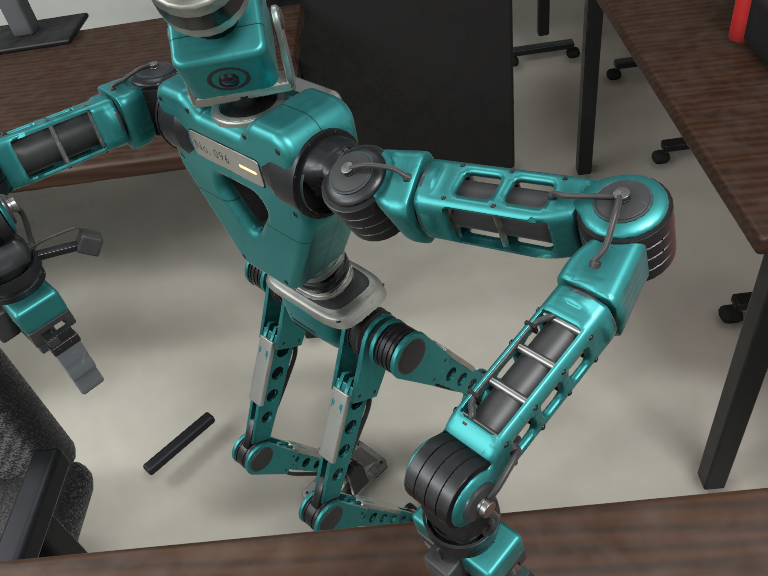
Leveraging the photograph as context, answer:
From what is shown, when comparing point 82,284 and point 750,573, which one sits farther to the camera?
point 82,284

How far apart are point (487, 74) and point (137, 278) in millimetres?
1429

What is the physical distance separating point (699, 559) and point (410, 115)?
1956mm

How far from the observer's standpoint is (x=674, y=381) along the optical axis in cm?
190.1

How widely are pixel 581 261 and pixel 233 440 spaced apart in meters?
1.519

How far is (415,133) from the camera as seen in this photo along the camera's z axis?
8.454 feet

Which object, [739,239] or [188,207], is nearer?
[739,239]

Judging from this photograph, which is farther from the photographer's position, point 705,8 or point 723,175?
point 705,8

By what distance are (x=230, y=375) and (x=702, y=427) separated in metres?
1.322

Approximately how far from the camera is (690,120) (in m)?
1.443

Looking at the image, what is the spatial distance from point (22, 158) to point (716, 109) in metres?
1.293

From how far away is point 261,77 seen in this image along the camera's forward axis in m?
0.836

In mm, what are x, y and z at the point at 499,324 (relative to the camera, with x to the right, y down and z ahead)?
(349, 110, 2136)

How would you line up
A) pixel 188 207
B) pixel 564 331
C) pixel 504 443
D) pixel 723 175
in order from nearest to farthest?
pixel 504 443
pixel 564 331
pixel 723 175
pixel 188 207

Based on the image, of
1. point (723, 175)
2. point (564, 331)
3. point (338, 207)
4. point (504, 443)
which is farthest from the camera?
point (723, 175)

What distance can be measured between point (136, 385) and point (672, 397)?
1.549 metres

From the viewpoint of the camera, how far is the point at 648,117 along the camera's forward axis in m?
2.824

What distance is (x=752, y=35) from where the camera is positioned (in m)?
1.588

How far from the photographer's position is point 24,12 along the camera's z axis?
2269 millimetres

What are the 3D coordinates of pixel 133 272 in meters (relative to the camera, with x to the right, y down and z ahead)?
(-0.910, -0.056, 2.567)

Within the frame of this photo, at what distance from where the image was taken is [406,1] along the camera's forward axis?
2247 millimetres

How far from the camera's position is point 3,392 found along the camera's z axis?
1.139 meters

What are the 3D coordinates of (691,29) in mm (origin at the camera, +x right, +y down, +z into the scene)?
(748, -629, 1719)
